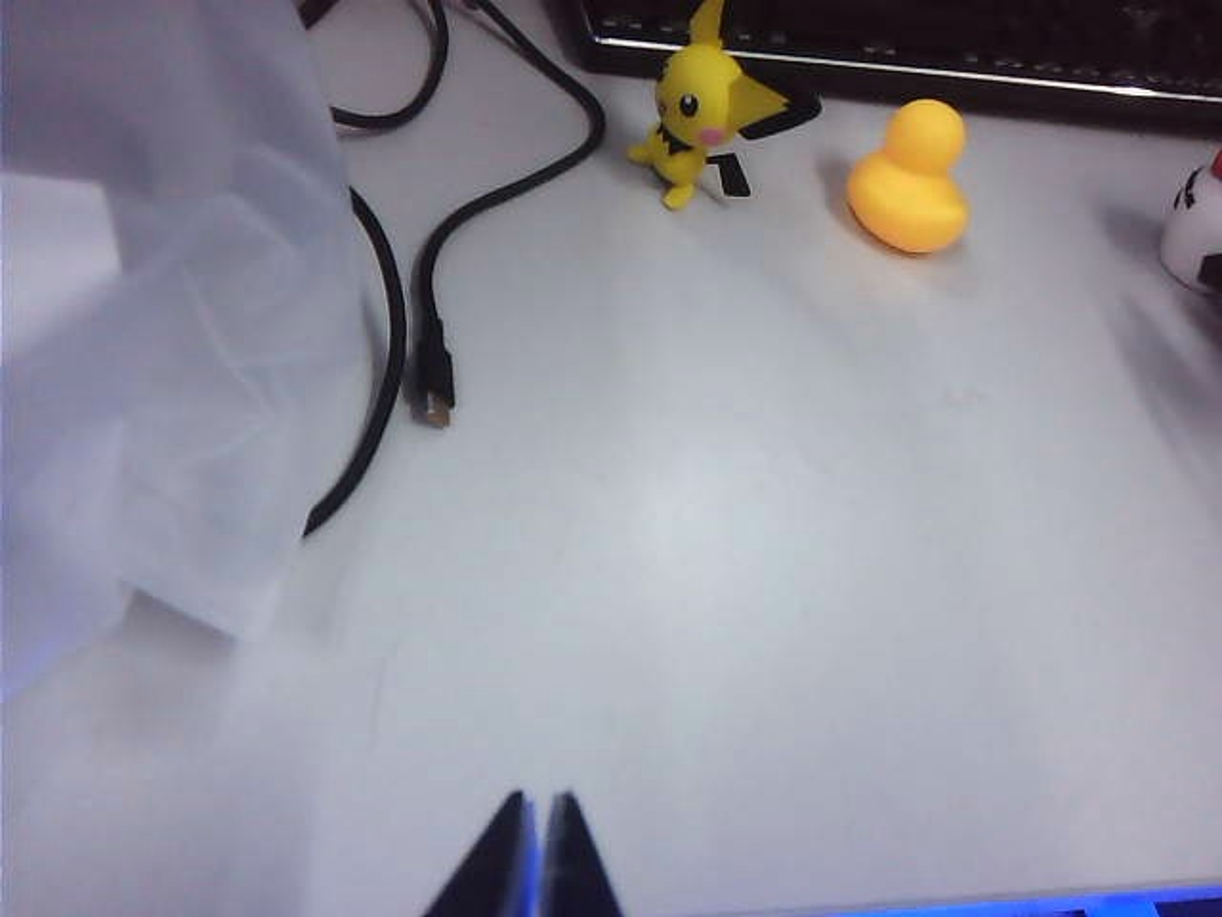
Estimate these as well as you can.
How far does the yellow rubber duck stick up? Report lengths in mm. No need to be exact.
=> 42 mm
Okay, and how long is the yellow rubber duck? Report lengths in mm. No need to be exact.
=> 50 mm
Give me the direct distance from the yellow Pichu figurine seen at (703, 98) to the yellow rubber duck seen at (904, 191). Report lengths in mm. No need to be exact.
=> 84 mm
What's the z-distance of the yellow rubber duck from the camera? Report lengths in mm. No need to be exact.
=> 310 mm
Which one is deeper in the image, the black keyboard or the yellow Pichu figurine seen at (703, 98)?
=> The black keyboard
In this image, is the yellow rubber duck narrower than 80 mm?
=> Yes
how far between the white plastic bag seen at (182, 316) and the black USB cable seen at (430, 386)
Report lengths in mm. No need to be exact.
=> 60 mm
